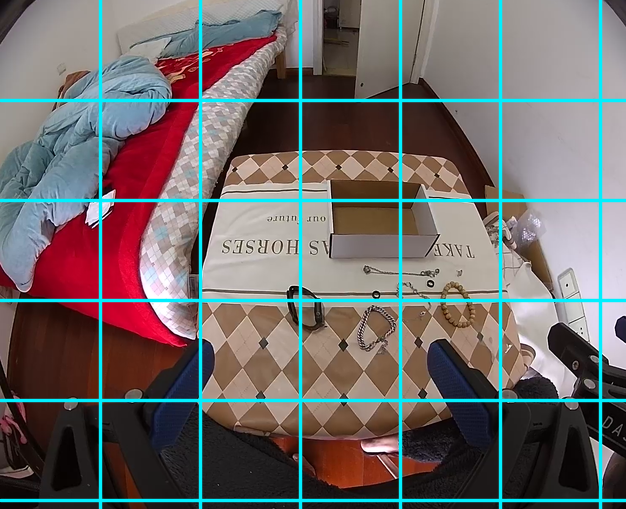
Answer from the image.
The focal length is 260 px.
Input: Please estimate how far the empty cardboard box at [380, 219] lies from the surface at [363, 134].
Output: about 43.5 inches
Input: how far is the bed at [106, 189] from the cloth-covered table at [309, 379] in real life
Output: about 26.0 inches
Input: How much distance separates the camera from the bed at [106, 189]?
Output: about 19.8 inches
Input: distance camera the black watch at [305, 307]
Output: about 15.9 inches
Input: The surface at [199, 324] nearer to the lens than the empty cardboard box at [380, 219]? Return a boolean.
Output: true
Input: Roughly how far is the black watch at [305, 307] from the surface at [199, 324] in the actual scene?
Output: about 7.1 inches
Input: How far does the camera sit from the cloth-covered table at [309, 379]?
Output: about 13.6 inches
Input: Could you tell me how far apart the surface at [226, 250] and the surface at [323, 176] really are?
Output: about 10.2 inches
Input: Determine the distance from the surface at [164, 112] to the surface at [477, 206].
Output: about 54.8 inches
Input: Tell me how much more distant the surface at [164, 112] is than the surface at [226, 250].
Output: about 6.0 inches
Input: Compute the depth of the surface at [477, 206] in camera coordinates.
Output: about 43.6 inches
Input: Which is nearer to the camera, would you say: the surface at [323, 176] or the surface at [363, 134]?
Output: the surface at [323, 176]
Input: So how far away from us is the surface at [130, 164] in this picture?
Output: about 21.4 inches
